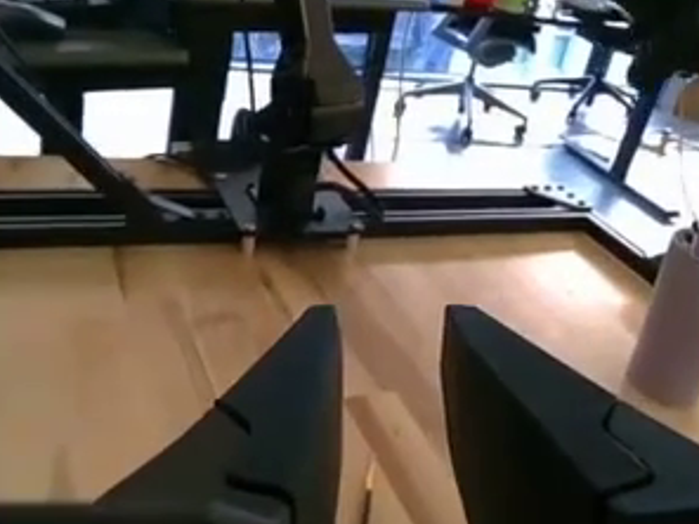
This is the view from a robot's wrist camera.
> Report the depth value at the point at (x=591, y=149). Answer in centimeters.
381.9 cm
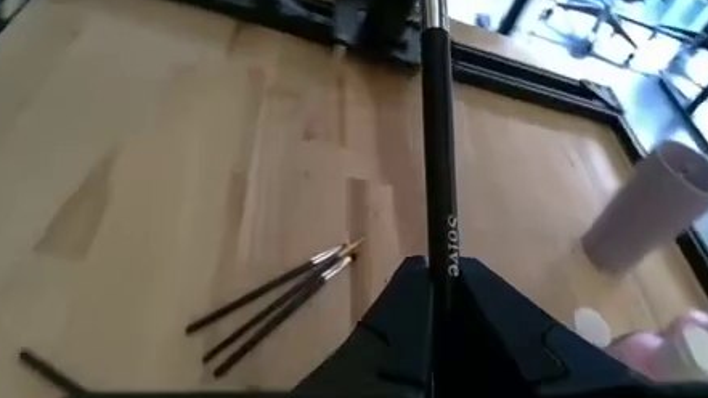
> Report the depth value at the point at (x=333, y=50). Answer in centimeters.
62.7 cm
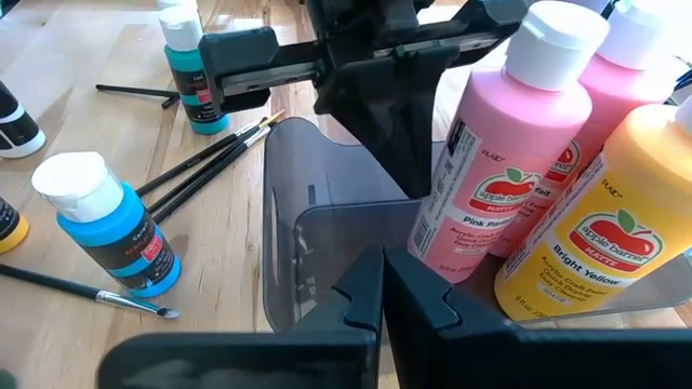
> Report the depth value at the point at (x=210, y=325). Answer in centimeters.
20.9 cm
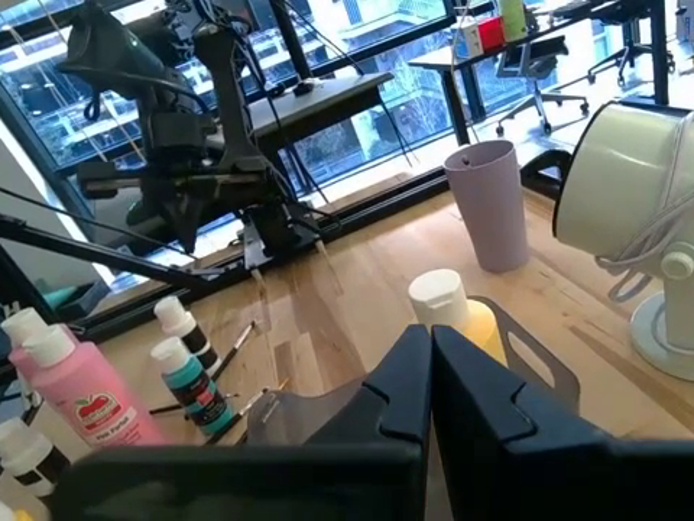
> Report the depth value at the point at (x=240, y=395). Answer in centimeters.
50.0 cm
